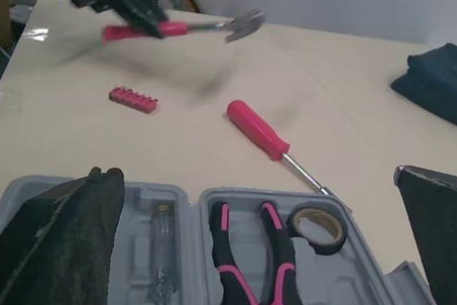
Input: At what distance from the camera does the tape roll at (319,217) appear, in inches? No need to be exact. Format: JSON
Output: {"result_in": 12}
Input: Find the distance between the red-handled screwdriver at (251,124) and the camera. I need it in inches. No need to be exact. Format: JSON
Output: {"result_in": 16}
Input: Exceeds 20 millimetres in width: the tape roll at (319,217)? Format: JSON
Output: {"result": true}
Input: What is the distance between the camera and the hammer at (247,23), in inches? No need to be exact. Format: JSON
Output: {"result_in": 17}
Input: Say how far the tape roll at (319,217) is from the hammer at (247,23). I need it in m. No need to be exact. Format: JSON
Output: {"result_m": 0.23}
